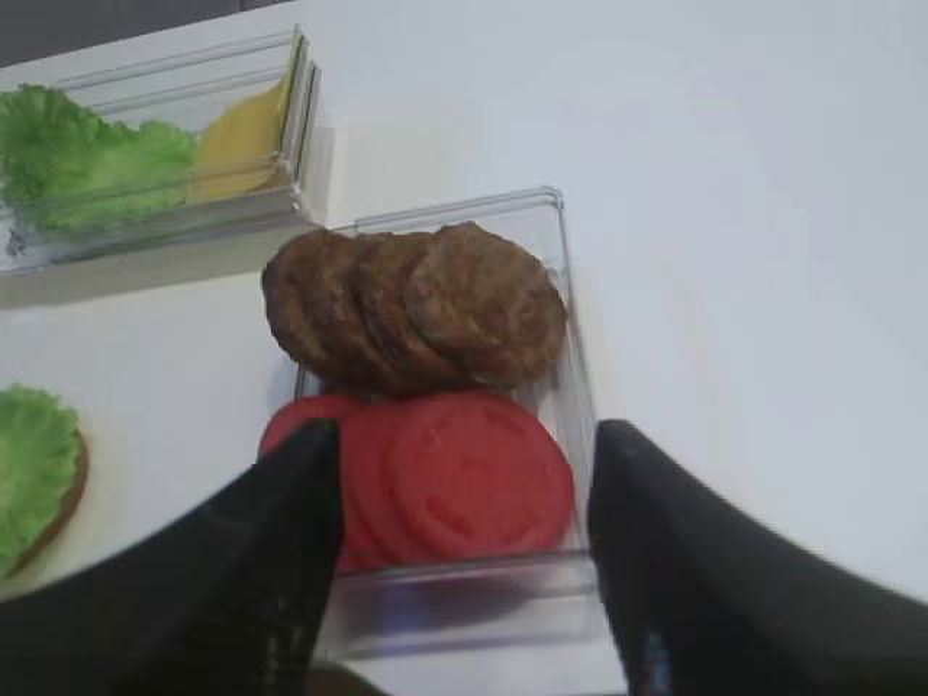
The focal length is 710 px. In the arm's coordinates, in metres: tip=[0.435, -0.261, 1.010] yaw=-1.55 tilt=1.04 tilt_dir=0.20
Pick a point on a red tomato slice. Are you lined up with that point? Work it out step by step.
Red tomato slice: at (479, 471)
Where the gripper would land if it went straight down: (613, 679)
Gap right in the picture ≈ -0.043 m
Gap up in the picture ≈ 0.078 m
Picture right, in the arm's axes = (cos(yaw), sin(yaw)) = (cos(-1.55), sin(-1.55)) = (0.021, -1.000)
Picture up, in the arm's axes = (-sin(yaw), cos(yaw)) = (1.000, 0.021)
Move = gap right · picture right + gap up · picture up = -0.043 · (0.021, -1.000) + 0.078 · (1.000, 0.021) = (0.077, 0.045) m
Target = tip + move = (0.435, -0.261) + (0.077, 0.045) = (0.512, -0.216) m
Length of the move = √(0.077² + 0.045²) = 0.089 m
Lined up (within 0.02 m)? 0.089 ≥ 0.02, so no
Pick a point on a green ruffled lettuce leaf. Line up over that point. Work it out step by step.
Green ruffled lettuce leaf: at (39, 441)
Where the gripper would land if it went straight down: (613, 679)
Gap right in the picture ≈ -0.278 m
Gap up in the picture ≈ 0.122 m
Picture right, in the arm's axes = (cos(yaw), sin(yaw)) = (cos(-1.55), sin(-1.55)) = (0.021, -1.000)
Picture up, in the arm's axes = (-sin(yaw), cos(yaw)) = (1.000, 0.021)
Move = gap right · picture right + gap up · picture up = -0.278 · (0.021, -1.000) + 0.122 · (1.000, 0.021) = (0.116, 0.281) m
Target = tip + move = (0.435, -0.261) + (0.116, 0.281) = (0.551, 0.020) m
Length of the move = √(0.116² + 0.281²) = 0.304 m
Already lined up (within 0.02 m)? 0.304 ≥ 0.02, so no
